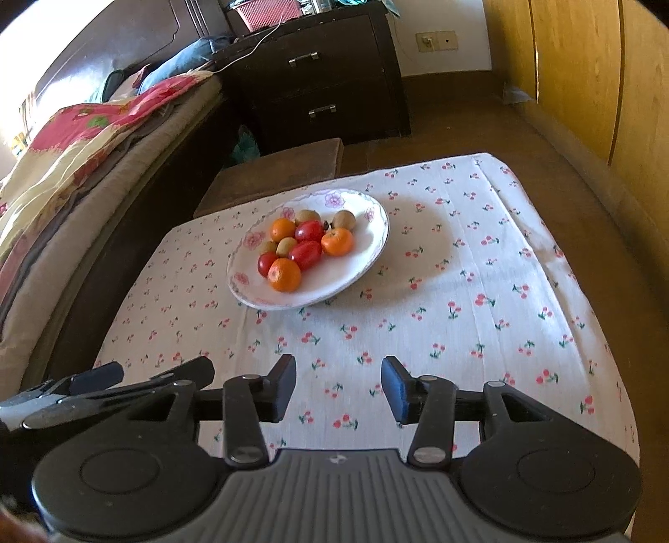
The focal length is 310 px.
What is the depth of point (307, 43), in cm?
71.5
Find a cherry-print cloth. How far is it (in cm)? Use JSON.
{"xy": [472, 295], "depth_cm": 26.0}
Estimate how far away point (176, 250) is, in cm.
46.9
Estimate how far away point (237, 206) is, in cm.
49.1
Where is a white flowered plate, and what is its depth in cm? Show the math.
Pixel: (330, 276)
Edges: (230, 290), (384, 209)
Apparent size = sqrt((384 - 230)^2 + (290 - 209)^2) = 174 px
Actual size ≈ 18.2 cm
Depth = focal length * actual size / apparent size = 310 * 18.2 / 174 = 32.4 cm
